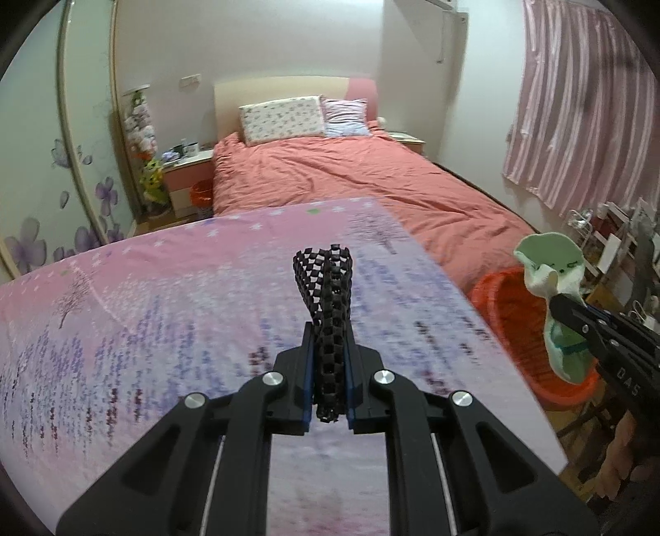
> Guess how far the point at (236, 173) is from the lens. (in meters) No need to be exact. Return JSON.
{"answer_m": 1.26}
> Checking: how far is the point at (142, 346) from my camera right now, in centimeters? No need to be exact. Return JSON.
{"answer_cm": 24}
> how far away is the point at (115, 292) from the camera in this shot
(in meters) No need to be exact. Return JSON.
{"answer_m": 0.30}
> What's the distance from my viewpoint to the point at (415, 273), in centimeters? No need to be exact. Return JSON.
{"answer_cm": 35}
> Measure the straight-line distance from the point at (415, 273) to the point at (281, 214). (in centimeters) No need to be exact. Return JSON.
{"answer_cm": 26}
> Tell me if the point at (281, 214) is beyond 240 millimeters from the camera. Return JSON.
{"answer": true}
